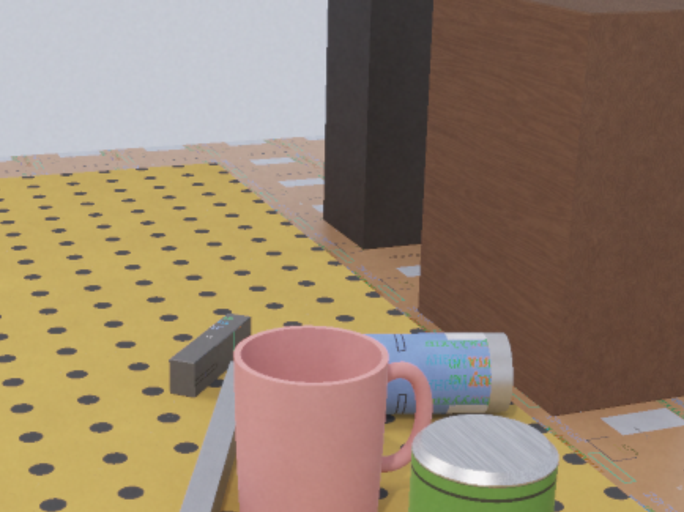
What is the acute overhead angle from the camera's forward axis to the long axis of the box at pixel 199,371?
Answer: 19°
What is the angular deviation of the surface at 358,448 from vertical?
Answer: 2°
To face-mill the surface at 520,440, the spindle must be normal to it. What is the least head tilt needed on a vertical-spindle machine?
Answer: 0°
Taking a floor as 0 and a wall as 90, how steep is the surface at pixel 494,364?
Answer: 55°
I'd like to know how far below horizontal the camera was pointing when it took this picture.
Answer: 18°
